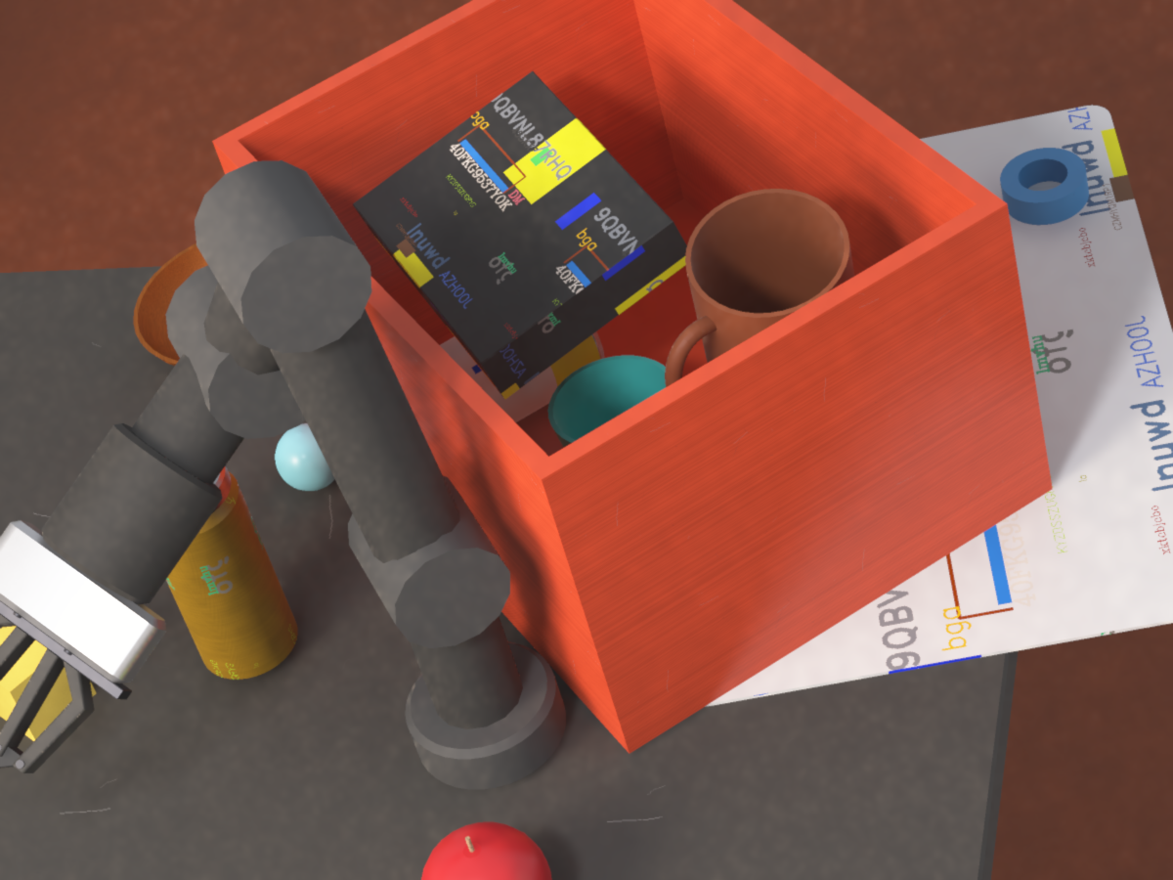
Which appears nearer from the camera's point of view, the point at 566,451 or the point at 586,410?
the point at 566,451

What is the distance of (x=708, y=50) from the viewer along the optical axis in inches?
72.69

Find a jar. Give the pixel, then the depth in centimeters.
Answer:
[233, 593], 174.2 centimeters

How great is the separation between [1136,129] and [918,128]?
231mm

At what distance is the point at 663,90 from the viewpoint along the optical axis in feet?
6.406

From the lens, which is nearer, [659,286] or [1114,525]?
[1114,525]

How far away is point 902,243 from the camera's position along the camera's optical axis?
1.736 m

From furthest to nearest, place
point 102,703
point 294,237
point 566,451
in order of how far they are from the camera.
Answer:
1. point 102,703
2. point 566,451
3. point 294,237

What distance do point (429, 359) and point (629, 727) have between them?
0.777 ft

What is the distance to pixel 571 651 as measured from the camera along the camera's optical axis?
5.512 ft

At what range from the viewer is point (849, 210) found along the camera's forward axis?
1780 mm

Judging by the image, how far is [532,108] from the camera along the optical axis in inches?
71.71

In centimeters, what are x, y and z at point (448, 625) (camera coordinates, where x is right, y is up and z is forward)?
(-7.4, -9.9, 160.5)

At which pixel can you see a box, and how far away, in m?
(522, 233), 1.764 m

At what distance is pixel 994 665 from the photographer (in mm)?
1676

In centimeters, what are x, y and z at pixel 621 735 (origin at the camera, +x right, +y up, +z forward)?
(1.9, -16.6, 168.0)

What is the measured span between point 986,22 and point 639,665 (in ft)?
5.820

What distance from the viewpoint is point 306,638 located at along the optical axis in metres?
1.810

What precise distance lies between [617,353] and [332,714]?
0.322m
